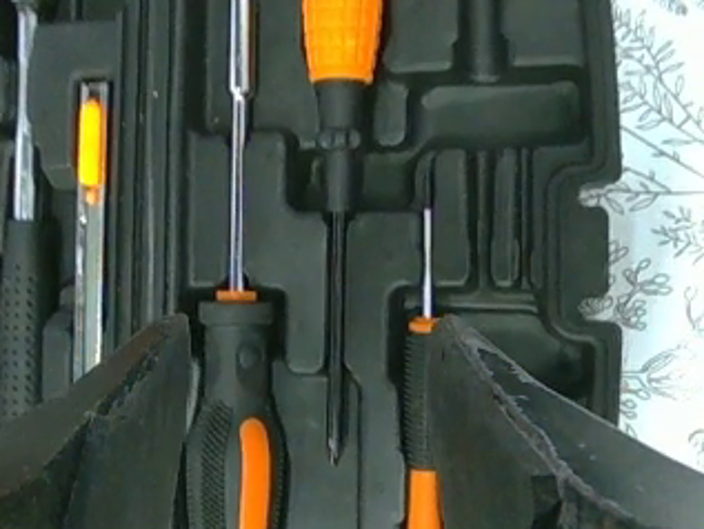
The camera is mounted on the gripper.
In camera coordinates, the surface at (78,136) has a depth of 30.5 centimetres.
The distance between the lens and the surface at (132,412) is 10.4 centimetres.
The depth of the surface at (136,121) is 28.9 centimetres.
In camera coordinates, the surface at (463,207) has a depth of 27.2 centimetres.
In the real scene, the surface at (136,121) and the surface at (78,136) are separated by 2.9 centimetres, point to point.
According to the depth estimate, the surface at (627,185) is 28.4 centimetres from the camera.
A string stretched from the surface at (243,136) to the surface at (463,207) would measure 7.7 centimetres.
